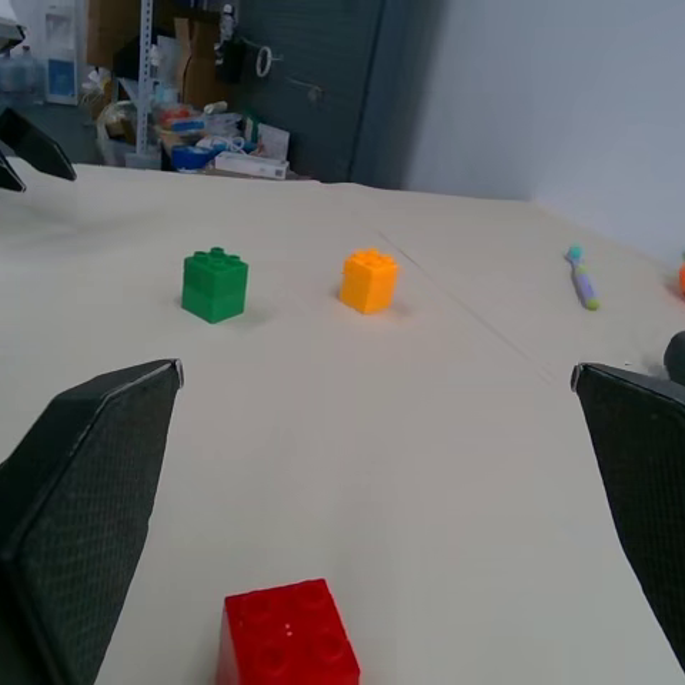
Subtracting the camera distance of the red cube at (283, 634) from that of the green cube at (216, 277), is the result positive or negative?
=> positive
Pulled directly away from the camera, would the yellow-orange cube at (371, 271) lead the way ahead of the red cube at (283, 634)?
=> yes
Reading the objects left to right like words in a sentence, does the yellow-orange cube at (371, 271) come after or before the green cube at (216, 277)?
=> after
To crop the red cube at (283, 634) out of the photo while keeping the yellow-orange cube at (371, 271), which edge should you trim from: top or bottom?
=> bottom
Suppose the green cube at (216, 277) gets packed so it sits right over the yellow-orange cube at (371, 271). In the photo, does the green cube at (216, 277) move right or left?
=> right
